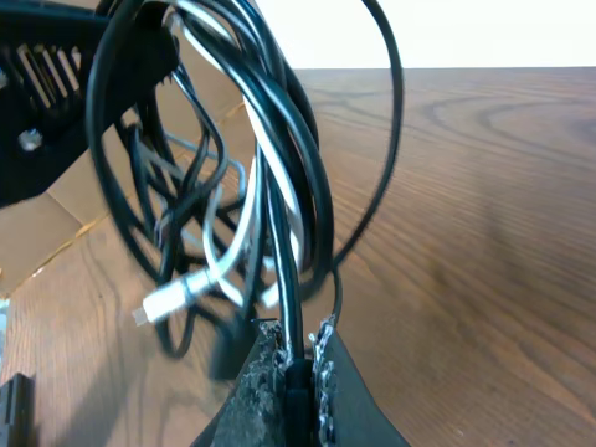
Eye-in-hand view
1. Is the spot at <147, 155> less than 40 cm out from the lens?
yes
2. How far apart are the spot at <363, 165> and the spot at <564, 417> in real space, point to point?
Around 0.352 m.
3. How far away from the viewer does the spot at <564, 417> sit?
Somewhere near 0.237 m.
